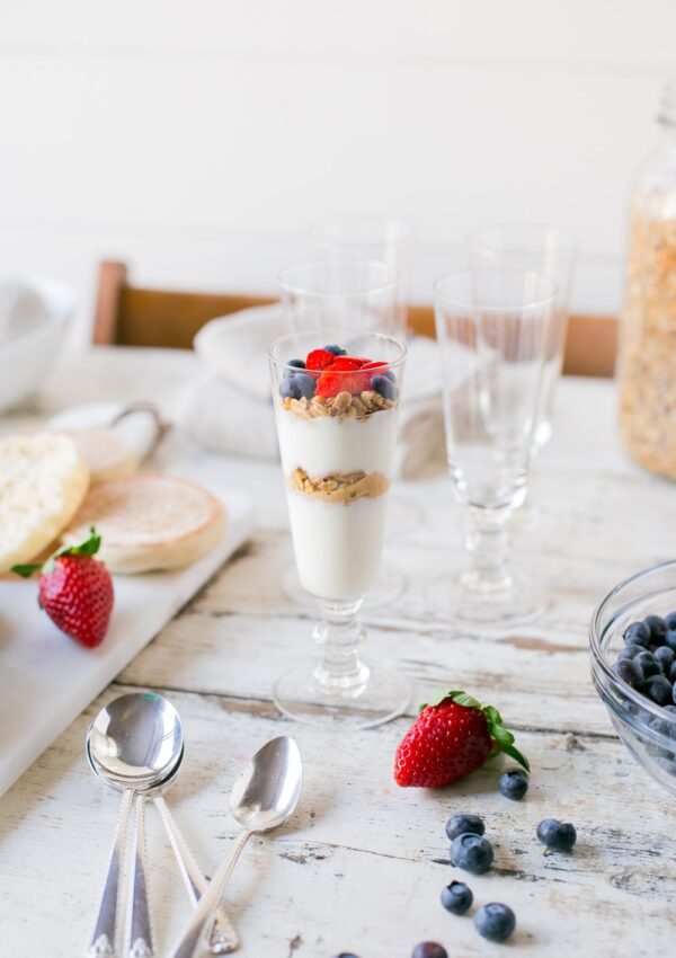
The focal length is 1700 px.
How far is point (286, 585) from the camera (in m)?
0.851
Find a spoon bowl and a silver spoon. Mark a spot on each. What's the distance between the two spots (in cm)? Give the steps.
Spoon bowl: at (268, 787), depth ≈ 67.9 cm
Silver spoon: at (183, 858), depth ≈ 64.0 cm
Difference across the image ≈ 3.6 cm
Depth difference = 67.9 − 64.0 = 3.9 cm
Total distance = √(difference across the image² + depth difference²) = √(3.6² + 3.9²) = 5.3 cm
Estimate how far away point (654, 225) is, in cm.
89.2
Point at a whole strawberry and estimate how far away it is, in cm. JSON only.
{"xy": [451, 742], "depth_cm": 67.9}
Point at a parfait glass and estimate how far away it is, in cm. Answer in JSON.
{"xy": [337, 515], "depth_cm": 72.3}
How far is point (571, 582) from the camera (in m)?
0.854
